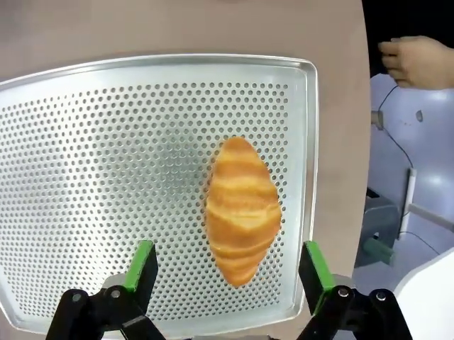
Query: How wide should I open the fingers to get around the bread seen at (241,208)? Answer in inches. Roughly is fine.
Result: 3 inches.
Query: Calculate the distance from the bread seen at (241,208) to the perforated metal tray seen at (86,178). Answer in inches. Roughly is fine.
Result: 6 inches.
